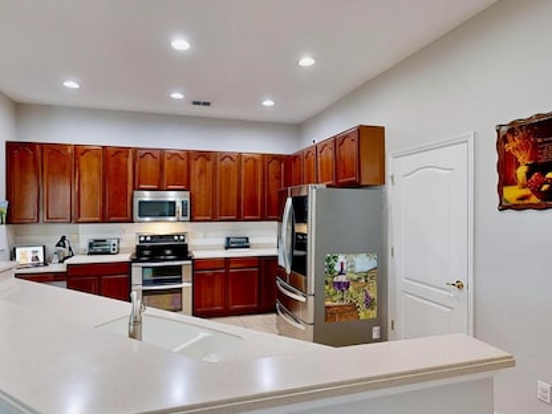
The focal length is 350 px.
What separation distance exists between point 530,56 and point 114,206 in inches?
173

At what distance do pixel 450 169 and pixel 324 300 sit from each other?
1.63 meters

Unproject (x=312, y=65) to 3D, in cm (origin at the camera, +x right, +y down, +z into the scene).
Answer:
(33, -135, 339)

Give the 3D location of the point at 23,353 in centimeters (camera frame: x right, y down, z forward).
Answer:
(-74, 43, 98)

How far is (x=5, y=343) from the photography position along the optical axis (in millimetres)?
1060

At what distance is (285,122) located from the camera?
18.2 ft

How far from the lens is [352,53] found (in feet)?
10.4

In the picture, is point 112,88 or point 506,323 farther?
point 112,88

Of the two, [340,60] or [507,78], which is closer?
[507,78]

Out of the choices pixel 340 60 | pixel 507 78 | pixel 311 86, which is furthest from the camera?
pixel 311 86

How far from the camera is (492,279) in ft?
8.24

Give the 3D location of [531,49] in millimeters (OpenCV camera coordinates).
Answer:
(1549, -961, 2275)

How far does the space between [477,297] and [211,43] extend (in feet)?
9.24

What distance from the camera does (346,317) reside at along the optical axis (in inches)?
140

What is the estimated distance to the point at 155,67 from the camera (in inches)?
130

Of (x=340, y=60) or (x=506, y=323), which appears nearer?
(x=506, y=323)

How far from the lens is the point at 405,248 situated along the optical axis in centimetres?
332

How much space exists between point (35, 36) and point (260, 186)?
3222 mm

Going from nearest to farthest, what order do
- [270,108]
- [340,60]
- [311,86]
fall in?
[340,60] < [311,86] < [270,108]

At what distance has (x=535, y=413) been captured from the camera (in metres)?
2.25

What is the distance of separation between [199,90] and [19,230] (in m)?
2.95

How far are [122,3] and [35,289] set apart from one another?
2073 mm

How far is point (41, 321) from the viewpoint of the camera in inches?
50.4
